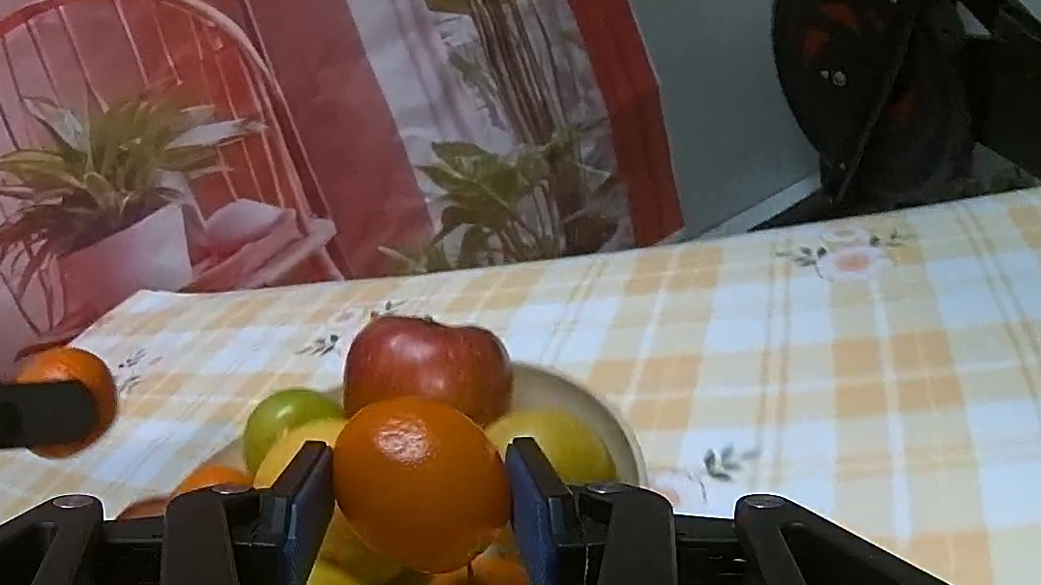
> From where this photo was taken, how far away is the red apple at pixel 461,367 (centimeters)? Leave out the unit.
24.5
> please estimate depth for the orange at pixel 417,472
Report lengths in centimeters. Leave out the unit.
13.1
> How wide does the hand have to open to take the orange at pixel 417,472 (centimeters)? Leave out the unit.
3.7
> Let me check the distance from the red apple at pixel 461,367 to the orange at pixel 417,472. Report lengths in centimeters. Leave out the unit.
11.5
